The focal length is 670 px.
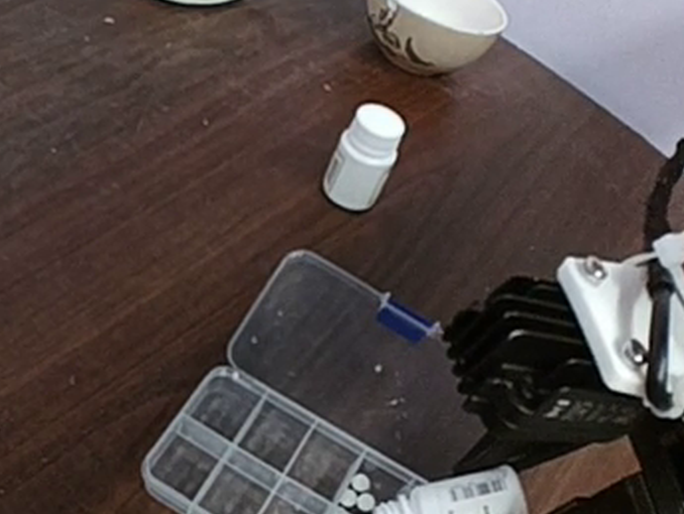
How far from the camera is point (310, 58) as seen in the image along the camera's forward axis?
1.644ft

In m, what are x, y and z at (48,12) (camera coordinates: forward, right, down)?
(0.451, -0.218, -0.189)

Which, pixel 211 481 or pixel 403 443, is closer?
pixel 211 481

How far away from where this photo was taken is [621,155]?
1.834 ft

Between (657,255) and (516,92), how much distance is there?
0.438m

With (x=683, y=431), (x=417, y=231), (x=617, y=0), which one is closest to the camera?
(x=683, y=431)

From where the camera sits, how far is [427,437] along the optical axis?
316 mm

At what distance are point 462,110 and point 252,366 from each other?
0.986ft

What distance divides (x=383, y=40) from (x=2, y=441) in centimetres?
40.0

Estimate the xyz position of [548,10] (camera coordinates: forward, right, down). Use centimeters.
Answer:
(65.7, 22.3, -25.9)

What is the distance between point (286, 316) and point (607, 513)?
193mm

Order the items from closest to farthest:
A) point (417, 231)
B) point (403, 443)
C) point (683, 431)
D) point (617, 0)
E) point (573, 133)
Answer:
1. point (683, 431)
2. point (403, 443)
3. point (417, 231)
4. point (573, 133)
5. point (617, 0)

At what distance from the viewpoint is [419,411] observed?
0.325 metres

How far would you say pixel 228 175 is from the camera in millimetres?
389

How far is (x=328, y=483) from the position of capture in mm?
282

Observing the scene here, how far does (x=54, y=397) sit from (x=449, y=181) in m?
0.291

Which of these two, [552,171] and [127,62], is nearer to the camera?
[127,62]

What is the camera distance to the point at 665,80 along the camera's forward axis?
617mm

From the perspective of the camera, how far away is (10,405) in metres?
0.259

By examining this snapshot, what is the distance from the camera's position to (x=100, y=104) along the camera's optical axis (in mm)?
399

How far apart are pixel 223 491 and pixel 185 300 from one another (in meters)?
0.101

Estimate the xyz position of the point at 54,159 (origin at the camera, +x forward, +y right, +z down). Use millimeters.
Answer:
(358, -165, -58)

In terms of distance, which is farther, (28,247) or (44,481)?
(28,247)
